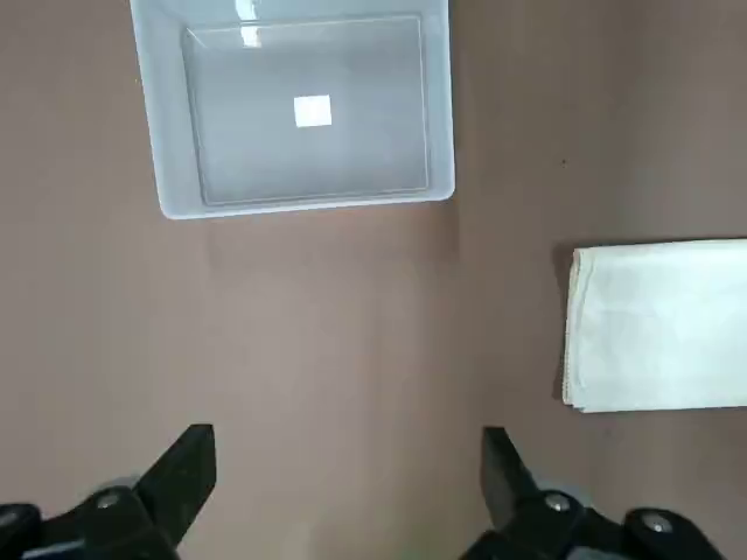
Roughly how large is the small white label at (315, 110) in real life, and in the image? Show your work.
True span ≈ 4.4 cm
Edge pixels: (295, 112), (330, 109)
Span in pixels = √((330 − 295)² + (112 − 109)²) = 35 px
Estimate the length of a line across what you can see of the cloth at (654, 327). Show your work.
True span ≈ 23.6 cm
Edge pixels: (654, 245), (654, 408)
Span in pixels = 408 − 245 = 163 px
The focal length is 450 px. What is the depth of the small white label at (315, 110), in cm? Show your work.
Depth = focal length × true span ÷ span in pixels = 450 × 4.4 ÷ 35 = 56.6 cm
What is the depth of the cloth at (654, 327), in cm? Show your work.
Depth = focal length × true span ÷ span in pixels = 450 × 23.6 ÷ 163 = 65.2 cm
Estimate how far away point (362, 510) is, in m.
0.672
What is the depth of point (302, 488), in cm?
66.3
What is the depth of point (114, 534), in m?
0.083
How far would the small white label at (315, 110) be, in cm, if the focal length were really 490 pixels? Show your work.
Depth = focal length × true span ÷ span in pixels = 490 × 4.4 ÷ 35 = 61.6 cm
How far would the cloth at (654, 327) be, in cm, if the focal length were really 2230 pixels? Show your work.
Depth = focal length × true span ÷ span in pixels = 2230 × 23.6 ÷ 163 = 322.9 cm
